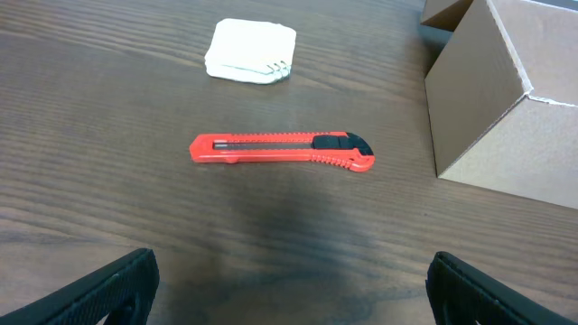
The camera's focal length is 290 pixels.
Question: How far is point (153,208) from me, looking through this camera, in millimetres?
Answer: About 202 mm.

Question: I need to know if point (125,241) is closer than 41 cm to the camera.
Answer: Yes.

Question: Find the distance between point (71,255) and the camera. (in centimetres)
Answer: About 17.9 cm.

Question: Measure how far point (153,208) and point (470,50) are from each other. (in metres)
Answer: About 0.282 m.

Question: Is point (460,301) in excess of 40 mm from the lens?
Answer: Yes.

